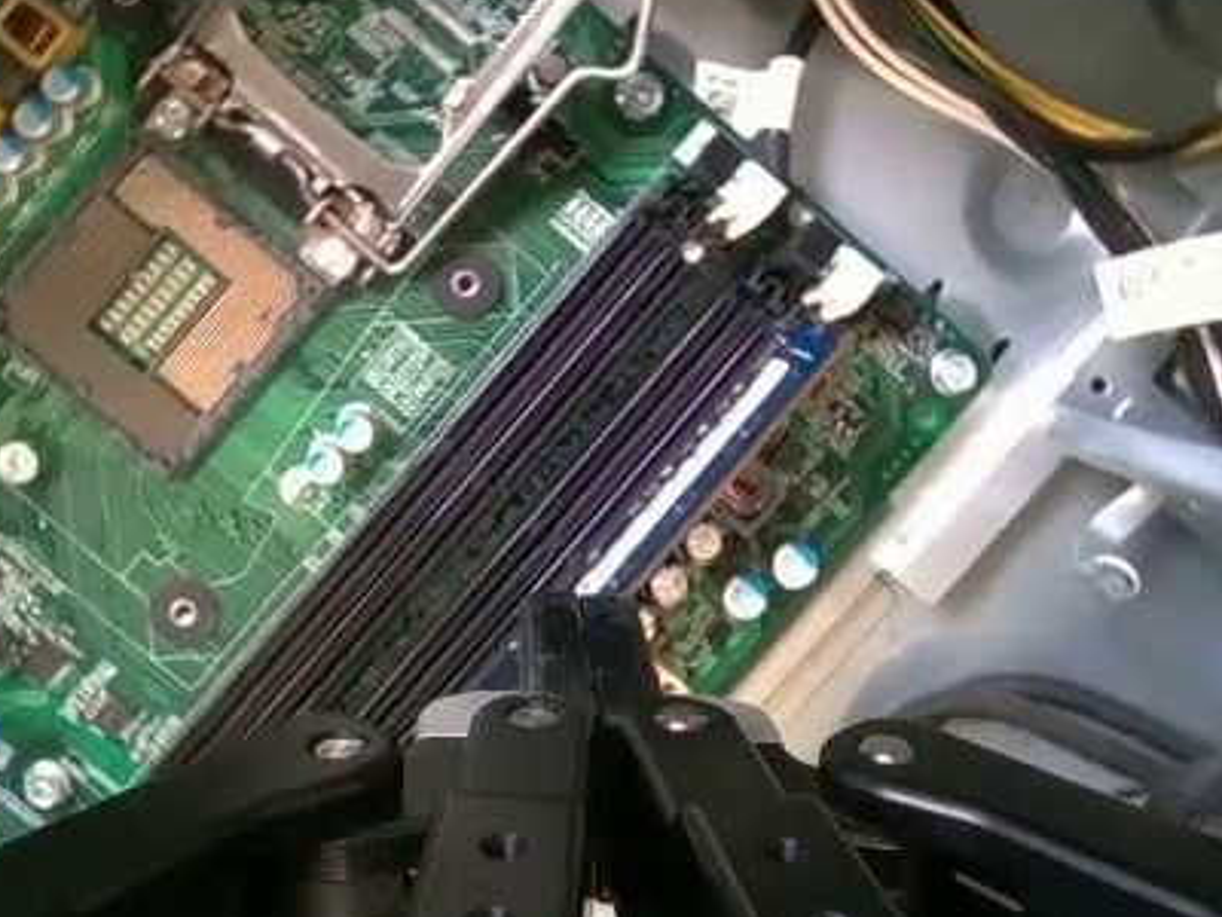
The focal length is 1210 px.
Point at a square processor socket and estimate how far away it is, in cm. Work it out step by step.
Pixel: (172, 285)
Endpoints: (66, 229), (251, 388)
Size in the image = √((251 − 66)² + (388 − 229)²) = 244 px
Real size ≈ 4.1 cm
Depth = focal length × real size ÷ size in the image = 1210 × 4.1 ÷ 244 = 20.3 cm
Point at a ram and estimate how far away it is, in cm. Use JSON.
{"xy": [691, 453], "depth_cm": 20.0}
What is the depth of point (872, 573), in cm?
22.1
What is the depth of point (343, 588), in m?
0.203
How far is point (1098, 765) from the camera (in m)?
0.222
